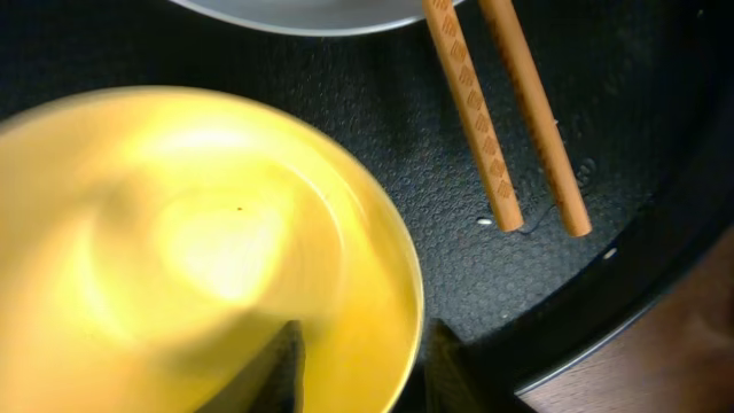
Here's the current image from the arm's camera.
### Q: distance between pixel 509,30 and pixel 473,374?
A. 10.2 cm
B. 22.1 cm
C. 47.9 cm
A.

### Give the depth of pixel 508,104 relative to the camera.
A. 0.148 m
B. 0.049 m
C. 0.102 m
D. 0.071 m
A.

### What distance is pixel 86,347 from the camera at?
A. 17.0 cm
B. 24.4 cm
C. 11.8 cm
C.

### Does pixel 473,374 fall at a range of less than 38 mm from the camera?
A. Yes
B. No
B.

